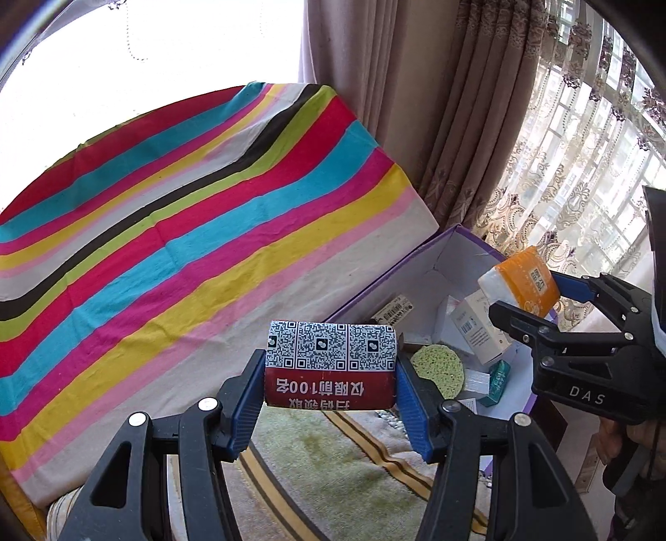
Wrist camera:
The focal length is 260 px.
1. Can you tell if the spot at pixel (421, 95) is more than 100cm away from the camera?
no
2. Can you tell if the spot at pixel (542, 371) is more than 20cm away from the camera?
no
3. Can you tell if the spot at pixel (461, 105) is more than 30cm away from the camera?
yes
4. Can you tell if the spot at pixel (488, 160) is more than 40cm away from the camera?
yes
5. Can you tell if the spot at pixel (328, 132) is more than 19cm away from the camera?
yes
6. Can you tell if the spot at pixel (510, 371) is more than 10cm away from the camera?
yes
